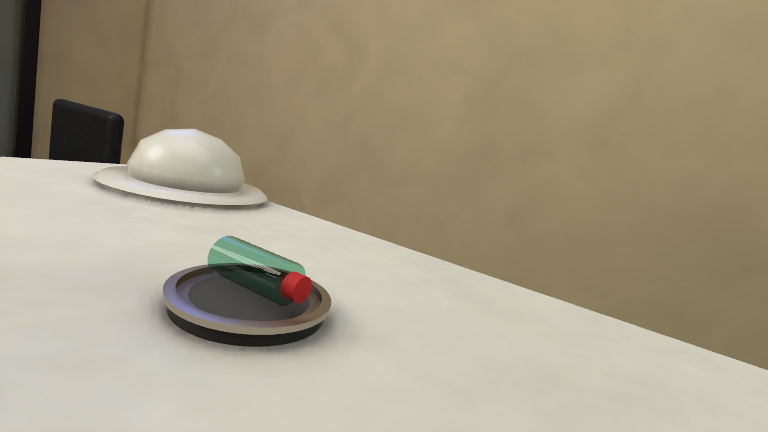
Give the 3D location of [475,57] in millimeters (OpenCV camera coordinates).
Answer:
(410, -711, 1870)

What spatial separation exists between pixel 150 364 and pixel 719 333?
6.052ft

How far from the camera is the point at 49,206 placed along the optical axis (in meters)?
0.490

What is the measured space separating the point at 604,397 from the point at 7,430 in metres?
0.358

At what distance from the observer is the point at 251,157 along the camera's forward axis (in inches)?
101.91

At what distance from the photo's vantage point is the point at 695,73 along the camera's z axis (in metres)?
1.483

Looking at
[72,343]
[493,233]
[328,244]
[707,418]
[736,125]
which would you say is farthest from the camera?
[493,233]

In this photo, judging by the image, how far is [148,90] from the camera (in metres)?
3.085

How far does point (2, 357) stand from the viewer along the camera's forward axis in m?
0.221

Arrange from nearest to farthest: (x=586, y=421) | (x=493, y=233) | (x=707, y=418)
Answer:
1. (x=586, y=421)
2. (x=707, y=418)
3. (x=493, y=233)

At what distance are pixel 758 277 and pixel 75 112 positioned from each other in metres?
2.600

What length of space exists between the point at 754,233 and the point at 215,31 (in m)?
2.960

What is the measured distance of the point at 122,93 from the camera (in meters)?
3.035

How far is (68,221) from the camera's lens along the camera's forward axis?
0.452 metres

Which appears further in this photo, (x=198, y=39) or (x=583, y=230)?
(x=198, y=39)

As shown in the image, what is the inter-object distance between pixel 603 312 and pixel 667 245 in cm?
34.6

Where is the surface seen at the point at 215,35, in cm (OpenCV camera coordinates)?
(-109.2, -117.0, 270.3)

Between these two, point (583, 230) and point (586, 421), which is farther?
point (583, 230)

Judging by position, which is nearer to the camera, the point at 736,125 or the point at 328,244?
the point at 328,244

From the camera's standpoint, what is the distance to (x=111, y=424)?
0.192 metres

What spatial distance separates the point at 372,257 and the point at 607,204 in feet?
4.586

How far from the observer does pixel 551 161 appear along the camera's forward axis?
1731 mm

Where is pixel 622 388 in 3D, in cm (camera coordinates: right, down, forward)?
(19.3, 13.9, 33.7)
